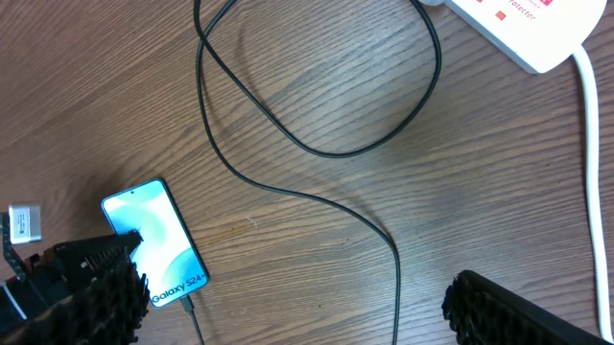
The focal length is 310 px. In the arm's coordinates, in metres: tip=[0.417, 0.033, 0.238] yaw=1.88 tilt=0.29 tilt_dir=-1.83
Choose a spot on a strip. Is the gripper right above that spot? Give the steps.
Strip: at (523, 23)
Spot straight below the gripper: (362, 142)
Offset right in the picture ≈ 0.120 m
Offset up in the picture ≈ 0.104 m
Picture right, in the arm's axes = (cos(yaw), sin(yaw)) = (cos(1.88), sin(1.88)) = (-0.304, 0.953)
Picture up, in the arm's axes = (-sin(yaw), cos(yaw)) = (-0.953, -0.304)
Move = offset right · picture right + offset up · picture up = 0.120 · (-0.304, 0.953) + 0.104 · (-0.953, -0.304) = (-0.136, 0.083) m
Target = tip + move = (0.417, 0.033) + (-0.136, 0.083) = (0.281, 0.116) m
Distance to move = √((-0.136)² + 0.083²) = 0.159 m
Lined up (within 0.02 m)? 0.159 ≥ 0.02, so no
